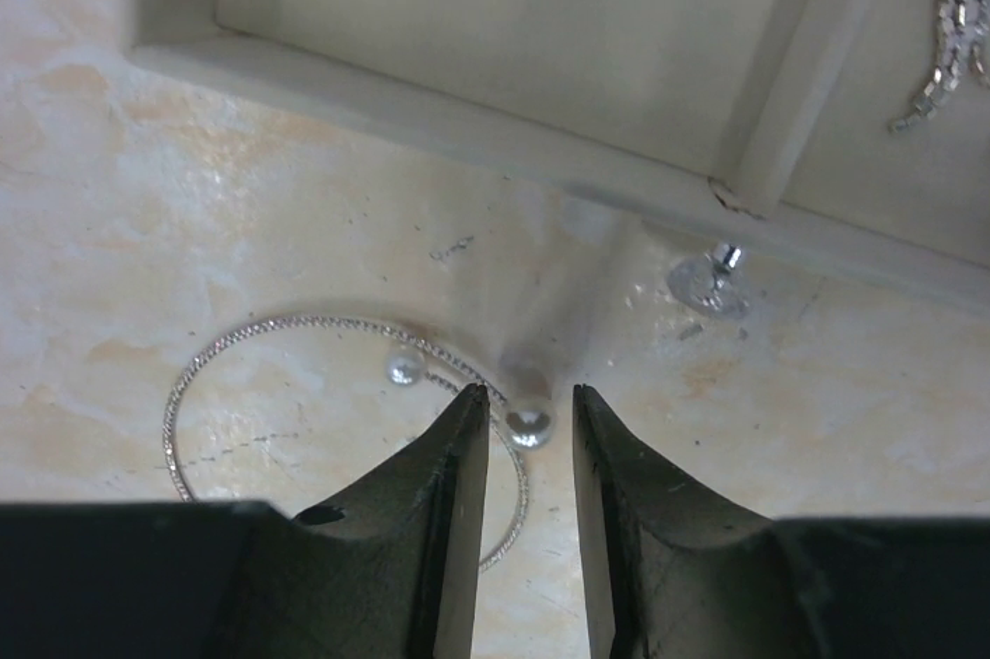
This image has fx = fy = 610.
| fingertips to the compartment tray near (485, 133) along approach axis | 18 mm. |
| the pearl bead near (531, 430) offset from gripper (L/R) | Right 1 mm. |
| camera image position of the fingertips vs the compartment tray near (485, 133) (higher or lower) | Lower. |
